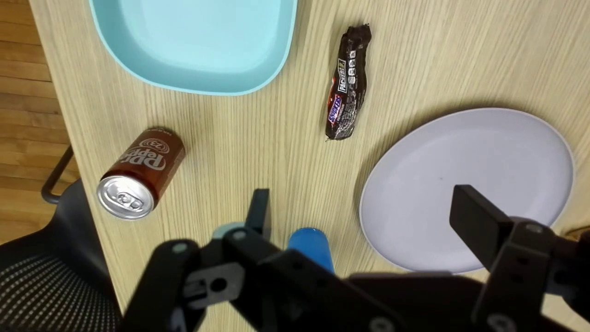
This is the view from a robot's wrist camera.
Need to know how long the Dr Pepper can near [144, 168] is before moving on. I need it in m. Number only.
0.112

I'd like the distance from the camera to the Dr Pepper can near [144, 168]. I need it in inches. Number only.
13.0

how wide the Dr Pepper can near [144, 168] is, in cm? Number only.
5.6

